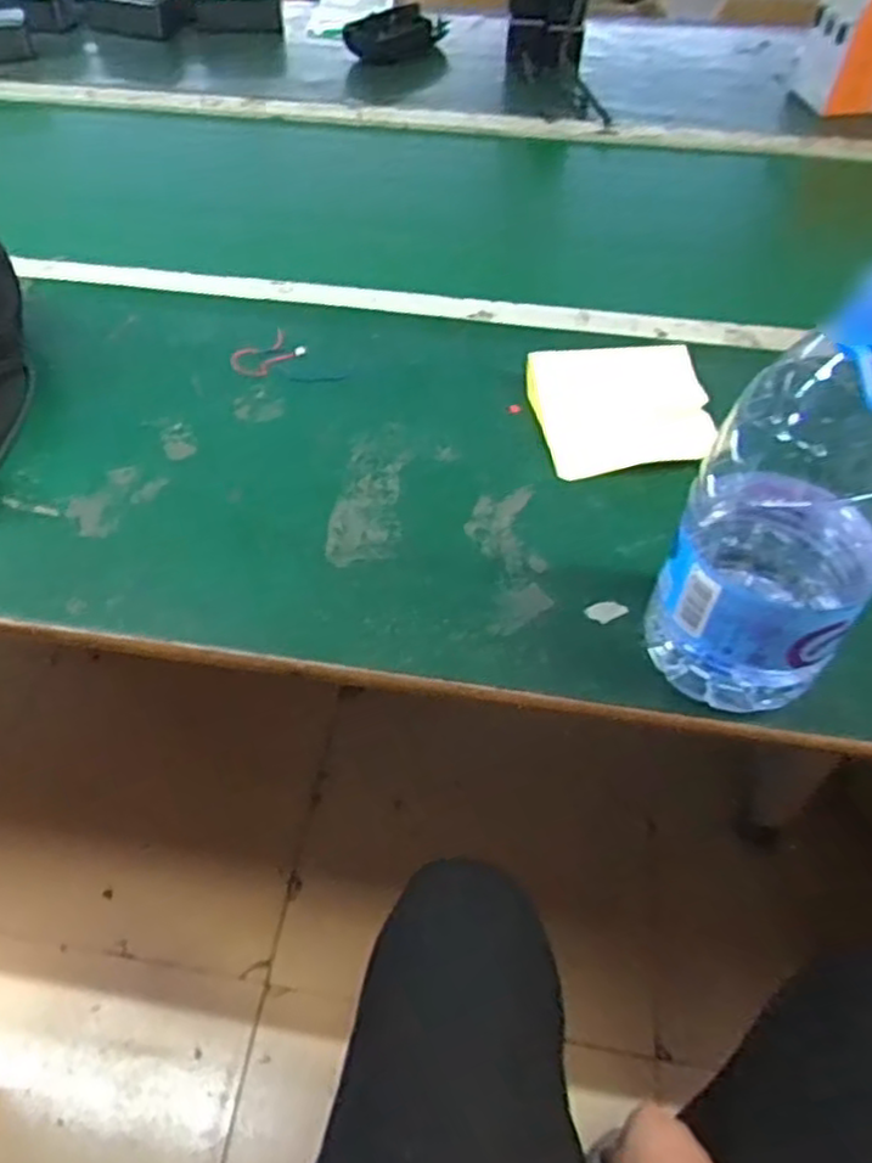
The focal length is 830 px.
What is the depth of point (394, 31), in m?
1.183
